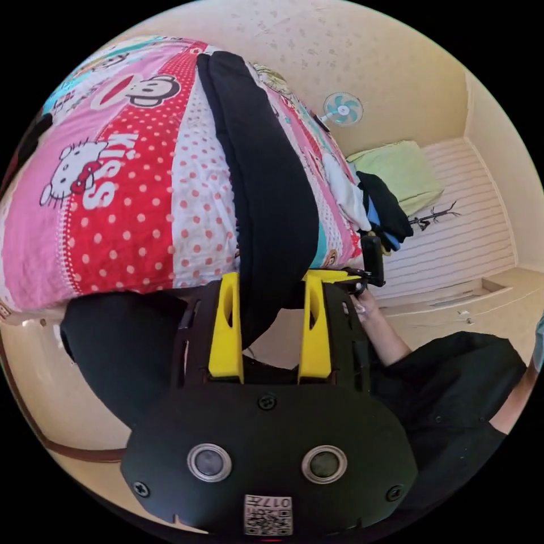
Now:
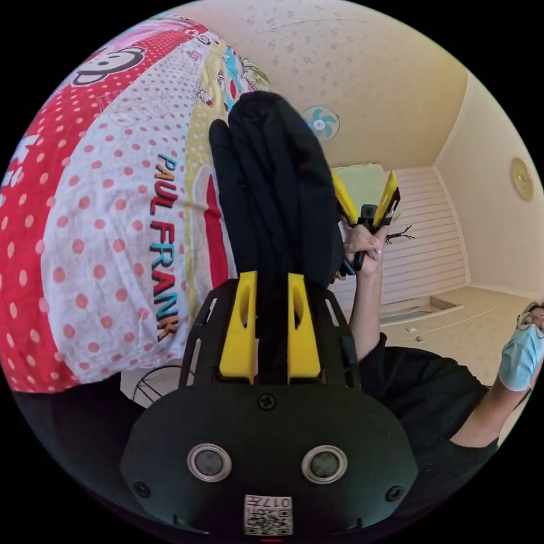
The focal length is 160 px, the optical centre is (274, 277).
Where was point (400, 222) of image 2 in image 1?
[444, 199]
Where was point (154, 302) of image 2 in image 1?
[237, 233]
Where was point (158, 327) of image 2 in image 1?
[238, 249]
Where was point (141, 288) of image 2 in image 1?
[230, 223]
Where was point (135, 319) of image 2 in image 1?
[225, 239]
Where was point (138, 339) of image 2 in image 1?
[225, 254]
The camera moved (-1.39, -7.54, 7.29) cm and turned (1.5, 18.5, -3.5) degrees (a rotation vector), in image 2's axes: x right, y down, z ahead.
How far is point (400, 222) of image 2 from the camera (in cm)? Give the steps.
Match in image 1: (444, 199)
Lens distortion: too large to triangulate
Depth ≈ 187.6 cm
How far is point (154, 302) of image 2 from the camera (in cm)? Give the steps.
Match in image 1: (237, 233)
Lens distortion: too large to triangulate
Depth ≈ 10.0 cm
